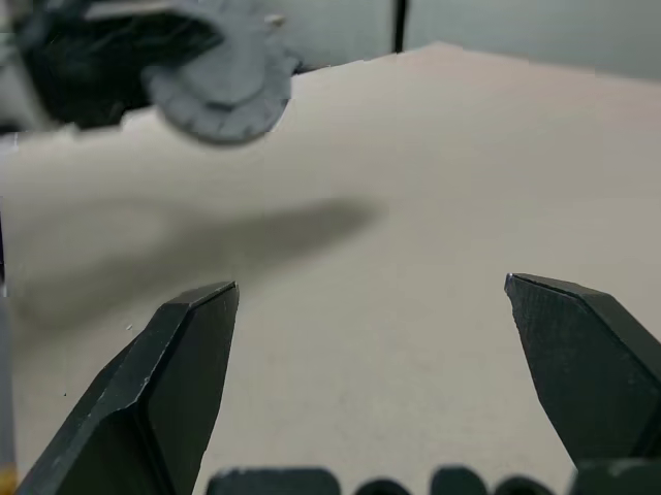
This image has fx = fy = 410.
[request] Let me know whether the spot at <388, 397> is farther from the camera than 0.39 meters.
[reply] no
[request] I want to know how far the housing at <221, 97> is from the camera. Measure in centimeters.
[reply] approx. 23.7 centimeters
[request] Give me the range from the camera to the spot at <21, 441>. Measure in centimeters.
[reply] approx. 18.3 centimeters
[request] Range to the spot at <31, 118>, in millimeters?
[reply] approx. 217 millimeters
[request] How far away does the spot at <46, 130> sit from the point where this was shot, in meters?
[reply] approx. 0.226 meters
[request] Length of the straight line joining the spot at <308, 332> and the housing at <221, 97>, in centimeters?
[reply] approx. 14.4 centimeters
